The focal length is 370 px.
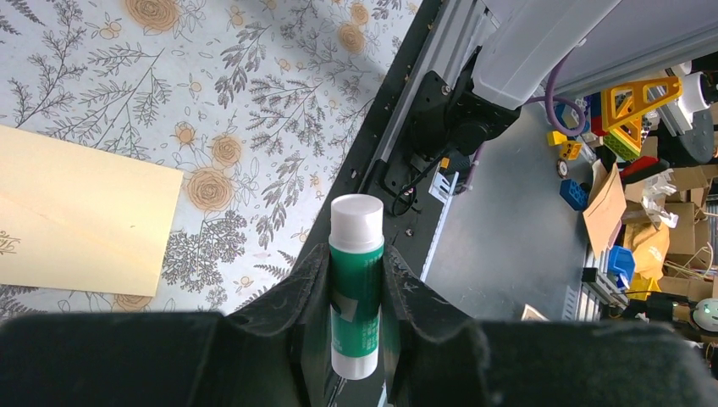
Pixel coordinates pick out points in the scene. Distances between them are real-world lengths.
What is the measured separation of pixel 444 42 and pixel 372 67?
0.516ft

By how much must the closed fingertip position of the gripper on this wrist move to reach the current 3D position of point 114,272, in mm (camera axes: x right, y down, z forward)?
(-193, 33, 137)

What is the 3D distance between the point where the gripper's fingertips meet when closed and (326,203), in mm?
259

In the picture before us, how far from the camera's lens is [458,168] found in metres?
0.534

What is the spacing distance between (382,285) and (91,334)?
10.2 centimetres

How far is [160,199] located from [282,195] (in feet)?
0.368

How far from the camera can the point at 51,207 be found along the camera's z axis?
27.0 cm

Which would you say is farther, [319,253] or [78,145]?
[78,145]

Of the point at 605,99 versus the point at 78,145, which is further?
the point at 605,99

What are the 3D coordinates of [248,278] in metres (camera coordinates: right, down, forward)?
(-0.107, 0.068, 0.347)

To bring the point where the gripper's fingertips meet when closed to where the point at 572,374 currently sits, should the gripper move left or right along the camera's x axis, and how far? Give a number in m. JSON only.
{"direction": "right", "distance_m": 0.020}

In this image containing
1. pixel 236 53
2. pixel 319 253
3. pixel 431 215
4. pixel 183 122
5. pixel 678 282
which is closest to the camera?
pixel 319 253

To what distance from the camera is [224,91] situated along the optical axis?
35.5 cm

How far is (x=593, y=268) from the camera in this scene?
2.291ft

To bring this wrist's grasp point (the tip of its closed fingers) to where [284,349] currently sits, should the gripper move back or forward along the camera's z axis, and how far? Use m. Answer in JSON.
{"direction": "back", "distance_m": 0.092}

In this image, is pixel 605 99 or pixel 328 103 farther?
pixel 605 99

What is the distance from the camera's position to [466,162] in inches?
21.30

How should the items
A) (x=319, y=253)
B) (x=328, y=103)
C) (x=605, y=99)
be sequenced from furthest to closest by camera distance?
(x=605, y=99), (x=328, y=103), (x=319, y=253)

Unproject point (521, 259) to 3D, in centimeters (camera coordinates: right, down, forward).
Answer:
(26.2, 8.6, 59.4)

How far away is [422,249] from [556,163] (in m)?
0.400

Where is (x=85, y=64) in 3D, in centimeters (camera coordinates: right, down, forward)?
(-22.4, -11.6, 29.4)

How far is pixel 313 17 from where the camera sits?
1.394ft

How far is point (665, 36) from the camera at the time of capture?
1.848ft

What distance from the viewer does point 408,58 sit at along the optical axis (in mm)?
516

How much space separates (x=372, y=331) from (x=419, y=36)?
1.653 feet

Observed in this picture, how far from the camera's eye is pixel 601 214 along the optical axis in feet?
2.439
